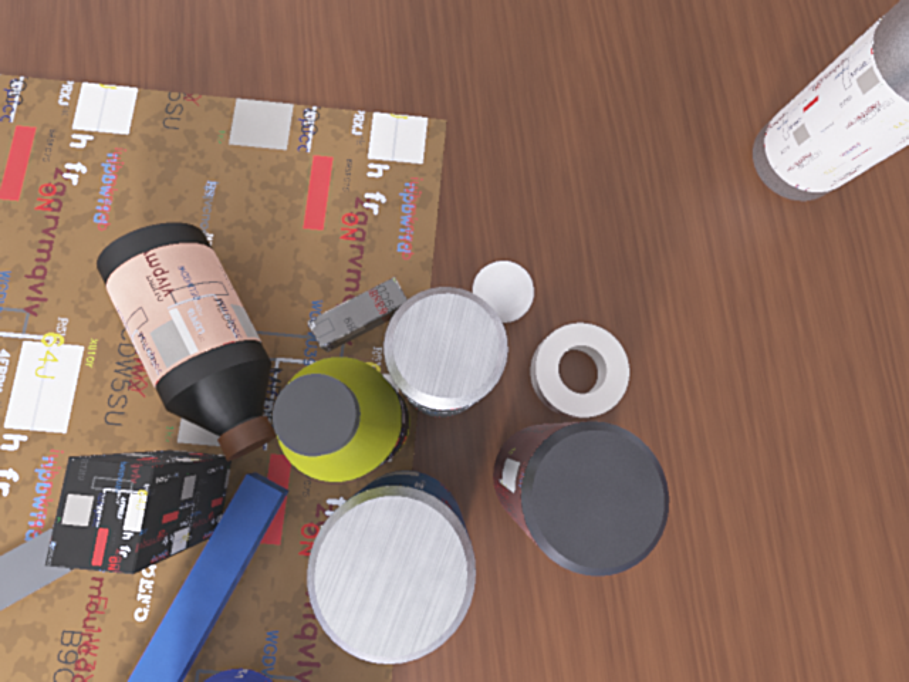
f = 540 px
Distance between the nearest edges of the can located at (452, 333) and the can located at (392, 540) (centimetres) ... 3.6
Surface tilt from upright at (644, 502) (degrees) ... 90
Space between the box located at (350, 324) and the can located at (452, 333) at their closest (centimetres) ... 2.4
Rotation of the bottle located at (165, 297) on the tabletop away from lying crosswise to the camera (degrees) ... 60
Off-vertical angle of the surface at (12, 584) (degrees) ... 90
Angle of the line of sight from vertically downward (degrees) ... 10
